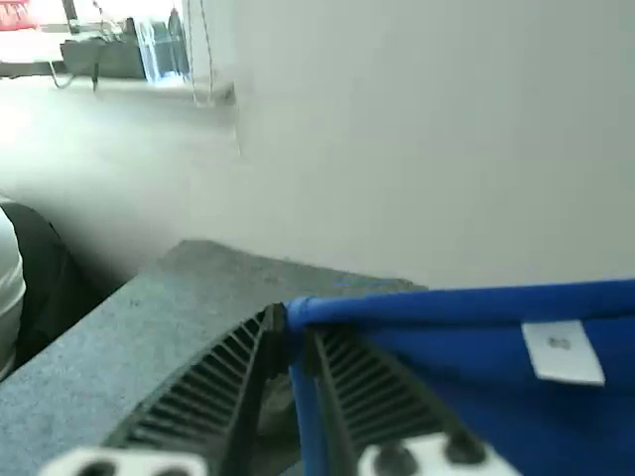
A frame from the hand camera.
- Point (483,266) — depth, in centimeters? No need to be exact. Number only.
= 58
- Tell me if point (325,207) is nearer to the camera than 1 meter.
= yes
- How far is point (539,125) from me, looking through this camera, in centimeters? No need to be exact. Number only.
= 47
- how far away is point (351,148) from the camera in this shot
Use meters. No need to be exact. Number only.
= 0.56
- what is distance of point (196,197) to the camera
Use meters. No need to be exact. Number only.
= 0.71
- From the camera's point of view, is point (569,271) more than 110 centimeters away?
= no
